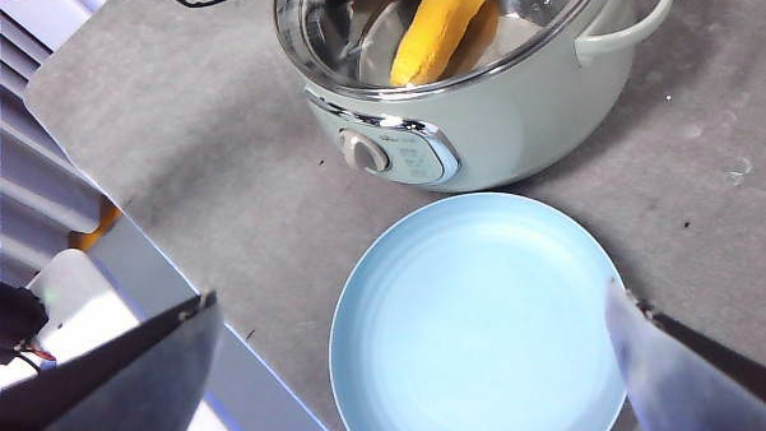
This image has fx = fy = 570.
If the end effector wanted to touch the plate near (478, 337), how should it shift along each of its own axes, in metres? Right 0.041 metres; down 0.158 metres; forward 0.212 metres.
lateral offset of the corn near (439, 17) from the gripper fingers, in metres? Right 0.016 metres.
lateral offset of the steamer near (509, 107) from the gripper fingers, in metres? Right 0.056 metres.
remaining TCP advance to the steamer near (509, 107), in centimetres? 22.8 centimetres.
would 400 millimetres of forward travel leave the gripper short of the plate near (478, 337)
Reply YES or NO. NO.
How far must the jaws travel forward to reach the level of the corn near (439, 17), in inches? 12.7 inches.
